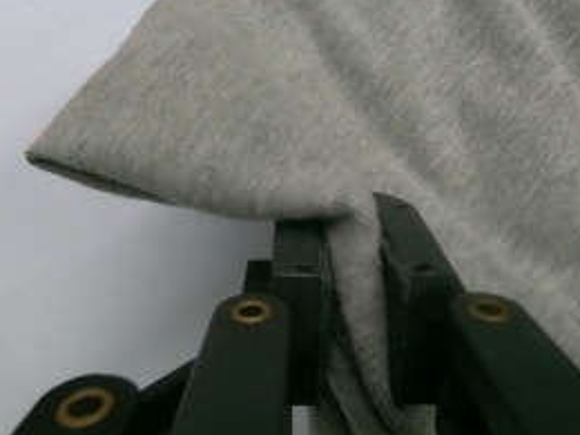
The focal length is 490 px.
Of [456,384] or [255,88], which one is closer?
[456,384]

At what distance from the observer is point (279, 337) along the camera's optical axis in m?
0.065

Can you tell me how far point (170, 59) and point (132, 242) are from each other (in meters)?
0.119

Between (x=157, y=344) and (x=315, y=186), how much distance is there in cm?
11.6

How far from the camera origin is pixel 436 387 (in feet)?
0.257

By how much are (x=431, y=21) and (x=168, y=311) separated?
136 millimetres

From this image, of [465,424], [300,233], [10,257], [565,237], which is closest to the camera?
[465,424]

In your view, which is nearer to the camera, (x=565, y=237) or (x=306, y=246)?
(x=306, y=246)

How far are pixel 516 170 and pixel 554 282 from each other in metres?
0.037

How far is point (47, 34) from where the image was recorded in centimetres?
24.4

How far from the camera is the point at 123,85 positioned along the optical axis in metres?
0.088

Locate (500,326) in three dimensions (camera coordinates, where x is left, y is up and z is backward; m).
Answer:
(-0.029, -0.015, -0.066)

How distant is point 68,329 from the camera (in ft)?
0.585

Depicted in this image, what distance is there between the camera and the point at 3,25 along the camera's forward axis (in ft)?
0.805

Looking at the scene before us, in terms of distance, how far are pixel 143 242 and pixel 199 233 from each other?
2.2cm

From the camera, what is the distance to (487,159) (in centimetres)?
15.2

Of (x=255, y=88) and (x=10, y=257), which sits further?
(x=10, y=257)

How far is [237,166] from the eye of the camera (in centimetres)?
8.7

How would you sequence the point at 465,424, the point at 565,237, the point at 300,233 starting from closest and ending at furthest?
1. the point at 465,424
2. the point at 300,233
3. the point at 565,237

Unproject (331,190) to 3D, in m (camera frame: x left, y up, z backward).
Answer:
(-0.008, 0.005, -0.090)

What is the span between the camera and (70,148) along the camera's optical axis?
0.086 metres

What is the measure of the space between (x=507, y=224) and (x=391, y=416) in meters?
0.091

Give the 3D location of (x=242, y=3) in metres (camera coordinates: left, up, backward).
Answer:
(0.010, 0.046, -0.104)
